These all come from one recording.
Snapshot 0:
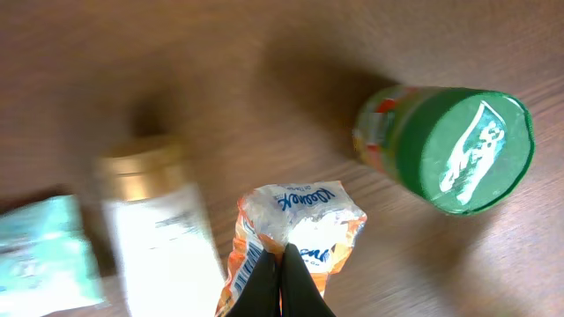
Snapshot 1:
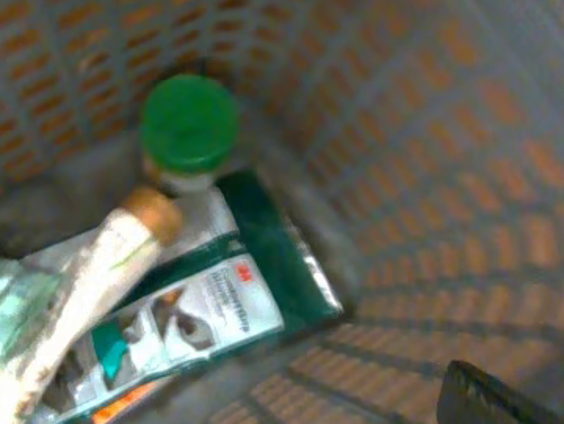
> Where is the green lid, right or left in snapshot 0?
right
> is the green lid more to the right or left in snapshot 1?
left
